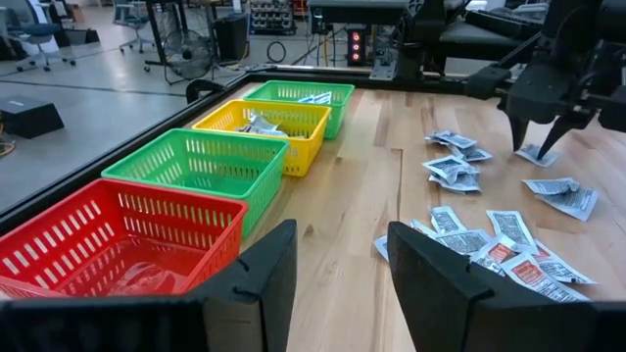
The range from the camera to point (11,110) is 2.60 m.
Point (285,292) sits 0.08 m from the camera.
The distance of point (11,110) from point (157,101) is about 1.13 m.
